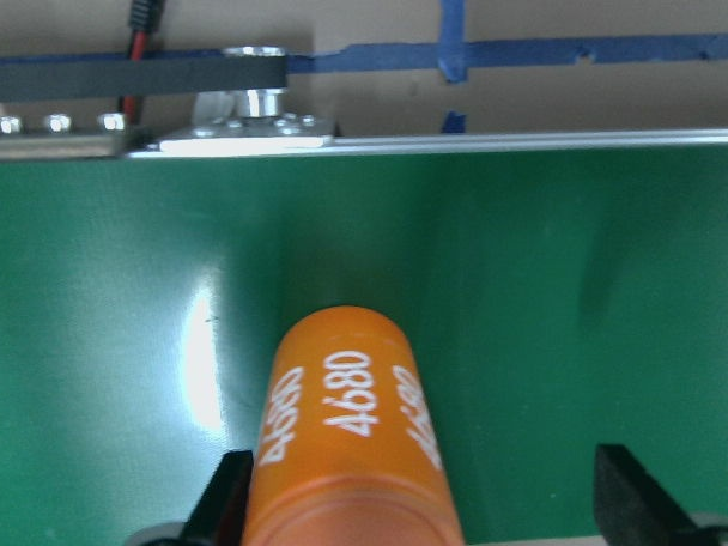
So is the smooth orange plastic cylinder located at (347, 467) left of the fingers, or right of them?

Left for the smooth orange plastic cylinder located at (347, 467).

